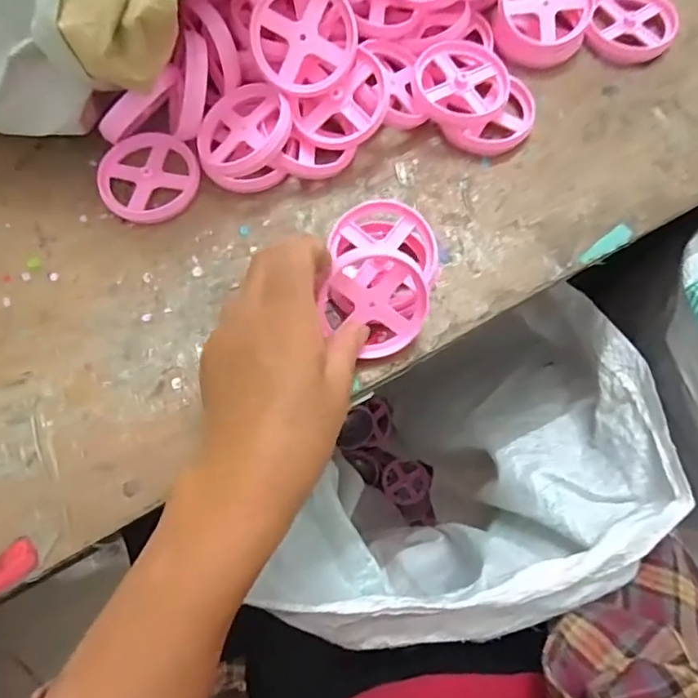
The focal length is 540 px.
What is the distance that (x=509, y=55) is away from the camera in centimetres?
39.2

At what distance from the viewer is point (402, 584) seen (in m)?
0.473

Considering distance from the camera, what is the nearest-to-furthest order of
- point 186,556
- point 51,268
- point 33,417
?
point 186,556
point 33,417
point 51,268

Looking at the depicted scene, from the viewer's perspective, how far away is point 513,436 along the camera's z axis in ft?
1.507

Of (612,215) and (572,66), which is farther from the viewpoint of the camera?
(572,66)

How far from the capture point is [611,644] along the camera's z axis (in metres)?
0.317

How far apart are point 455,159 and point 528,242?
7.7cm

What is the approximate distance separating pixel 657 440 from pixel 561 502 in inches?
3.25

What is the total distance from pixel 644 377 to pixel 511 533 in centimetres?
16.2

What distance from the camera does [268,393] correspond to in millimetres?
231

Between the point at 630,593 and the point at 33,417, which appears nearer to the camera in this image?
the point at 33,417

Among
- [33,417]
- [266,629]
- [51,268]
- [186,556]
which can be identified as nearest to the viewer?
[186,556]

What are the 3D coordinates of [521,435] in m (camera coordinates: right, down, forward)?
(0.144, 0.072, 0.457)

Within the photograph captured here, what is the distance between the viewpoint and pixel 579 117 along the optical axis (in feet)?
1.234

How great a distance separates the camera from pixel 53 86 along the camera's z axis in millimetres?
302

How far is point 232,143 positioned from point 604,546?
1.137 feet

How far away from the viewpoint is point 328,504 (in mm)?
446

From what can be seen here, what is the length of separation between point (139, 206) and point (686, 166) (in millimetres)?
364

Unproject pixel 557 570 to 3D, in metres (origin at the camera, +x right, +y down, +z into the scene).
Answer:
(0.128, 0.137, 0.340)

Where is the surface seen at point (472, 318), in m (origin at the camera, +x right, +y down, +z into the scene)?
(0.074, -0.018, 0.326)

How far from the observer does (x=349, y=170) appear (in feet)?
1.187

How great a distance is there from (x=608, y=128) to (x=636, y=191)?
53 millimetres

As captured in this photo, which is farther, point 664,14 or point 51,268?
point 664,14
